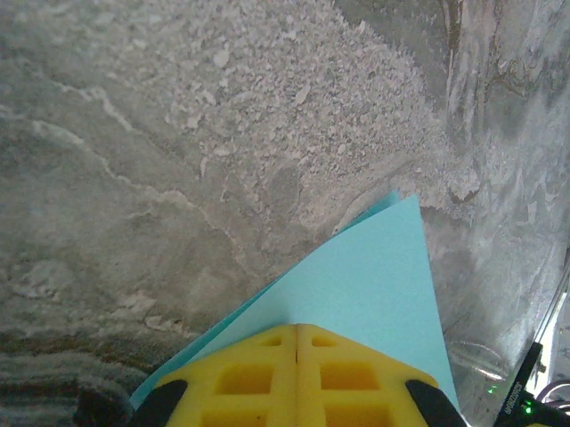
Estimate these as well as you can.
A straight line from the paper at x=374, y=276 to the surface at x=292, y=24 would be 8.4 centimetres long.
As for the surface at x=179, y=334 and the paper at x=374, y=276, the farther away is the paper at x=374, y=276.
The distance from the camera to the surface at x=445, y=331 is 18.6 centimetres.
The z-distance from the camera to the surface at x=330, y=309 is 10.8 centimetres.
The surface at x=438, y=52 has a depth from the camera of 12.6 centimetres.
The z-distance from the camera to the surface at x=292, y=24 is 7.7 centimetres.
The distance from the camera to the surface at x=468, y=19 is 13.8 centimetres.
From the lens, the surface at x=195, y=255 is about 7.0 centimetres away.
